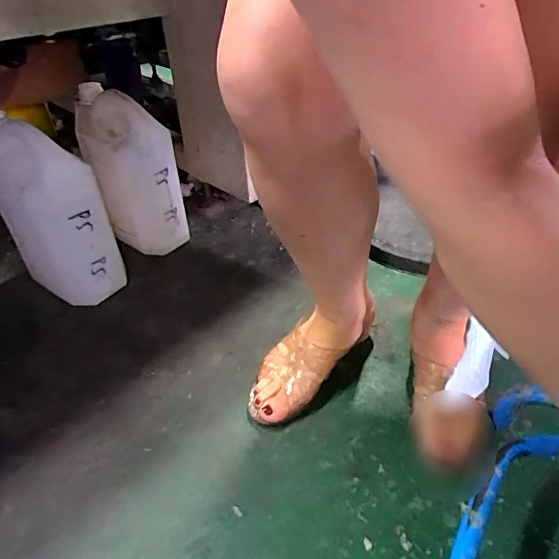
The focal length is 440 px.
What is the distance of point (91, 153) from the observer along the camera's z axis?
78.1 centimetres

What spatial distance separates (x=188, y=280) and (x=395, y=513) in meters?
0.534

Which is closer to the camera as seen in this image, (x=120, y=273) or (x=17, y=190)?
(x=17, y=190)

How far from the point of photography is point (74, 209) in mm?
666

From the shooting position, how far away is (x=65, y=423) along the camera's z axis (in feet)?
2.128

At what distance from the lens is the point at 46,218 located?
25.29 inches

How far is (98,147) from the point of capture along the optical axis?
2.493 ft

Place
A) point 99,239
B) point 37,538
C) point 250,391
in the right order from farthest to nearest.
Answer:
point 99,239, point 250,391, point 37,538

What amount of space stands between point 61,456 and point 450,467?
46.6 cm

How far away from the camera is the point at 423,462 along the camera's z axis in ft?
1.756

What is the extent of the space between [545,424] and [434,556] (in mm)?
227

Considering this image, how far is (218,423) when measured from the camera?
1.991 feet

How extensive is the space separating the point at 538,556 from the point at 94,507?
475 millimetres

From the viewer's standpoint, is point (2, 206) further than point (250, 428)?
Yes

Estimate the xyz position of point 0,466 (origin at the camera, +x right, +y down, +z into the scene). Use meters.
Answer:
(-0.338, 0.221, 0.596)

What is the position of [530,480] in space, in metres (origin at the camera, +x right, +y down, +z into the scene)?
(0.295, 0.229, 0.529)

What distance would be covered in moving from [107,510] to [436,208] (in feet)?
1.664

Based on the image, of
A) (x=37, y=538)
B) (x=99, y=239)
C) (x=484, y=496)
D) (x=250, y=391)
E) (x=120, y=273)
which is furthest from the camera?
(x=120, y=273)

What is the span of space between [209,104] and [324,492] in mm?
678

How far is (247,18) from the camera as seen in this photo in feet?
0.922

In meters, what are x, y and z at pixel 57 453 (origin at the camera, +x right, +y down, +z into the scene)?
(-0.269, 0.207, 0.592)

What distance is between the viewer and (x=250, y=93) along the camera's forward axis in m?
0.289

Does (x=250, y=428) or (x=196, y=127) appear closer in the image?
(x=250, y=428)
